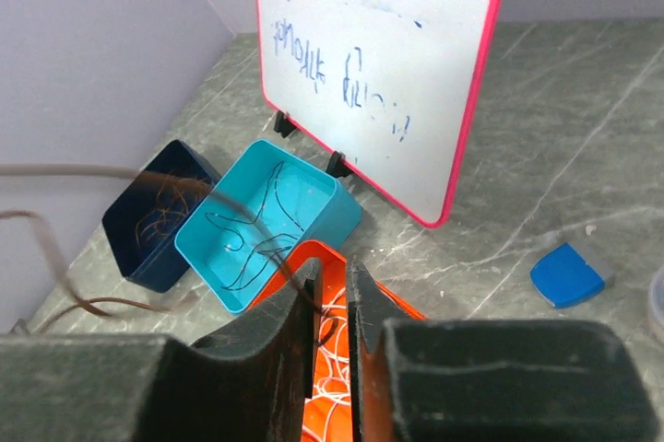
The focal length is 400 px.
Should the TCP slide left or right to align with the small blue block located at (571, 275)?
Right for the small blue block located at (571, 275).
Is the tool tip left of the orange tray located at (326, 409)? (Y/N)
N.
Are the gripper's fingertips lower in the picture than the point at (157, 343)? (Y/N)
N.
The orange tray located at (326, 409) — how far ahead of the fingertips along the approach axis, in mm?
Roughly 23 millimetres.
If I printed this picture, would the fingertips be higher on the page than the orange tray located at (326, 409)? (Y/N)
Y.
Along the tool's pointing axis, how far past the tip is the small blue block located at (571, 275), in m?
0.089 metres in the pointing direction.
